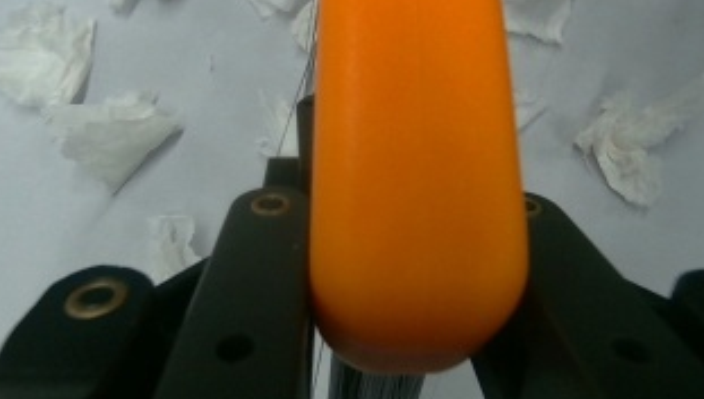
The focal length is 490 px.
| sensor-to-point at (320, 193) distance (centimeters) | 7 |
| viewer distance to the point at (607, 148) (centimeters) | 20 |
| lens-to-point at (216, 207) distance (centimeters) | 20 |
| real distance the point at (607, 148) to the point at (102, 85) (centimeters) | 22 |
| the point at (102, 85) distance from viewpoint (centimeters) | 22 |
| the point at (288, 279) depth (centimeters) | 7 |
